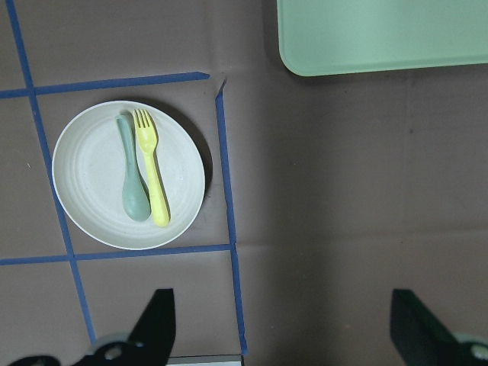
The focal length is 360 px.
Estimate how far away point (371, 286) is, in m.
0.53
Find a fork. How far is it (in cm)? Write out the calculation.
Position in the image: (142, 121)
Edges: (141, 109), (164, 226)
Apparent size = sqrt((164 - 141)^2 + (226 - 109)^2) = 119 px
Physical size ≈ 16.0 cm
Distance from the camera = focal length * physical size / apparent size = 360 * 16.0 / 119 = 48.4 cm
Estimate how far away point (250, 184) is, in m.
0.49
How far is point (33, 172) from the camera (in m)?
0.49
